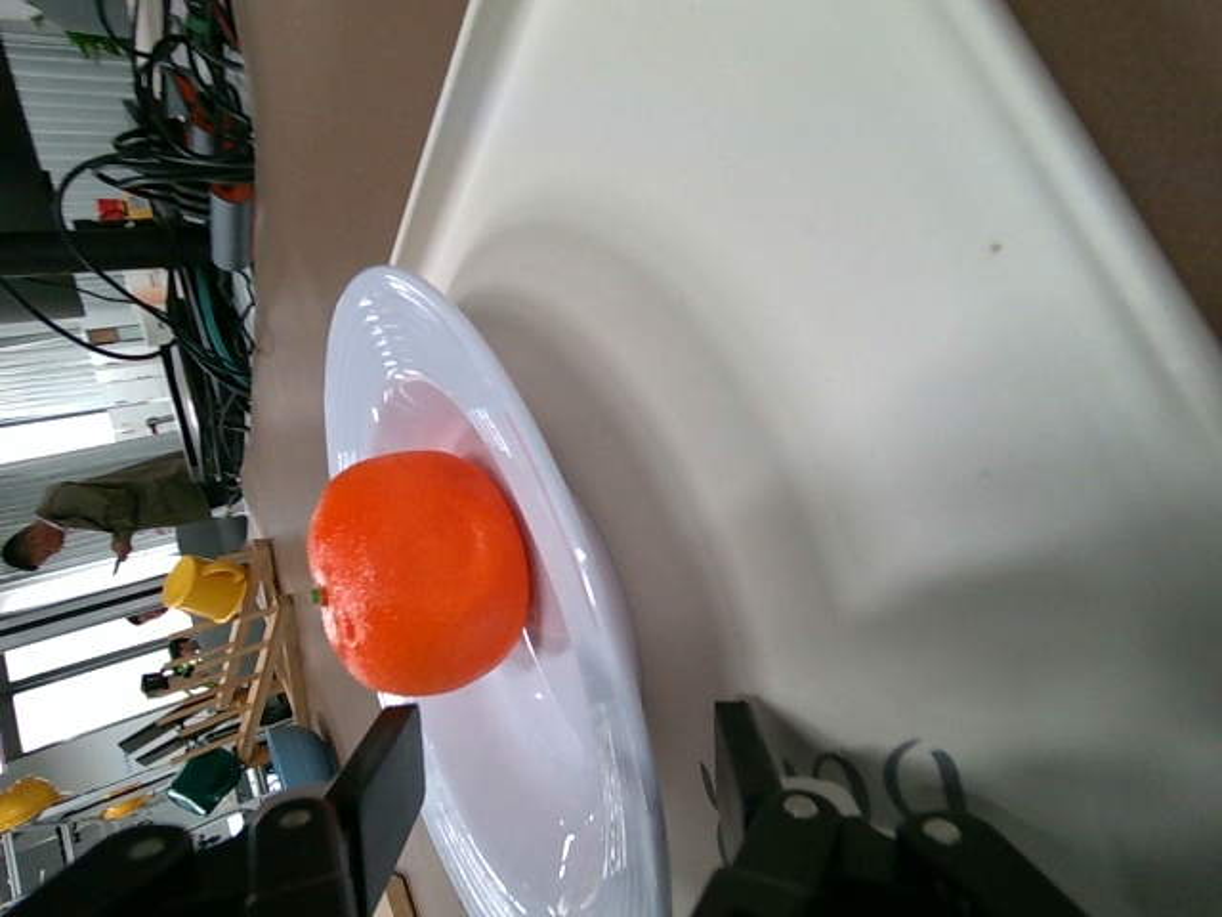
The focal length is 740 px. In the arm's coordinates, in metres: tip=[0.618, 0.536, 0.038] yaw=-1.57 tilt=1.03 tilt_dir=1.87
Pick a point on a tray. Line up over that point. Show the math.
Tray: pixel (823, 287)
Going straight down, the gripper lands at: (678, 682)
Offset right in the picture ≈ 0.034 m
Offset up in the picture ≈ 0.098 m
Picture right, in the arm's axes = (cos(yaw), sin(yaw)) = (cos(-1.57), sin(-1.57)) = (0.001, -1.000)
Picture up, in the arm's axes = (-sin(yaw), cos(yaw)) = (1.000, 0.001)
Move = offset right * picture right + offset up * picture up = 0.034 * (0.001, -1.000) + 0.098 * (1.000, 0.001) = (0.098, -0.034) m
Goal = tip + move = (0.618, 0.536) + (0.098, -0.034) = (0.716, 0.502) m
Length of the move = sqrt(0.098^2 + (-0.034)^2) = 0.104 m
Lined up to begin with (within 0.02 m)? 0.104 >= 0.02, so no
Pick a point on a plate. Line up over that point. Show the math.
Plate: pixel (375, 363)
Going straight down, the gripper lands at: (678, 682)
Offset right in the picture ≈ -0.110 m
Offset up in the picture ≈ 0.061 m
Picture right, in the arm's axes = (cos(yaw), sin(yaw)) = (cos(-1.57), sin(-1.57)) = (0.001, -1.000)
Picture up, in the arm's axes = (-sin(yaw), cos(yaw)) = (1.000, 0.001)
Move = offset right * picture right + offset up * picture up = -0.110 * (0.001, -1.000) + 0.061 * (1.000, 0.001) = (0.061, 0.110) m
Goal = tip + move = (0.618, 0.536) + (0.061, 0.110) = (0.679, 0.646) m
Length of the move = sqrt(0.061^2 + 0.110^2) = 0.126 m
Lined up to begin with (within 0.02 m)? 0.126 >= 0.02, so no
